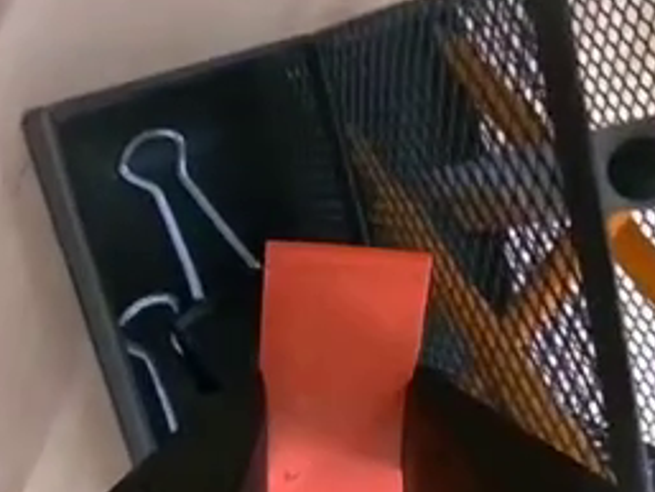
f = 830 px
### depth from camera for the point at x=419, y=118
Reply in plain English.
Looking through the camera, the point at x=419, y=118 is about 5.5 in away.

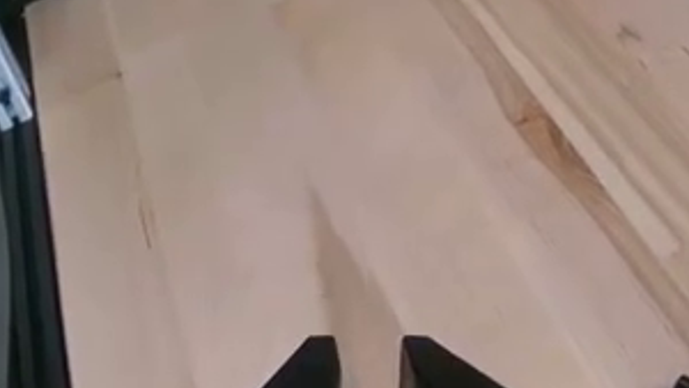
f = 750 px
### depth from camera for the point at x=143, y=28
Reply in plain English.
Looking through the camera, the point at x=143, y=28 is about 16.7 in away.

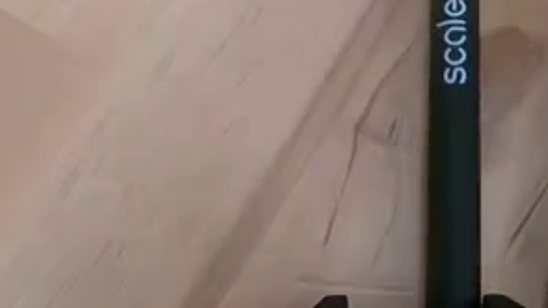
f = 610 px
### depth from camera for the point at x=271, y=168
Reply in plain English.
Looking through the camera, the point at x=271, y=168 is about 4.6 in away.

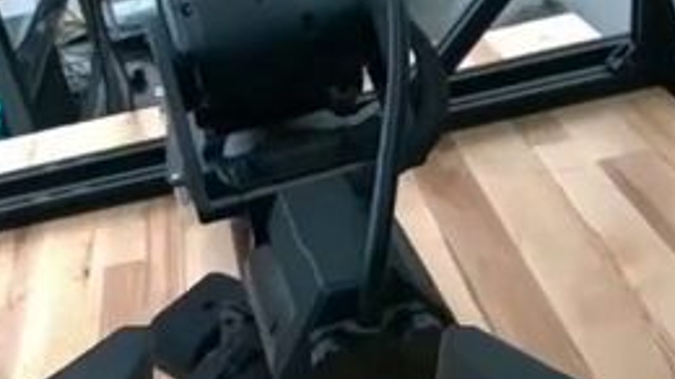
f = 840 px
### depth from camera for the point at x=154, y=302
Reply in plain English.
Looking through the camera, the point at x=154, y=302 is about 23.8 in away.

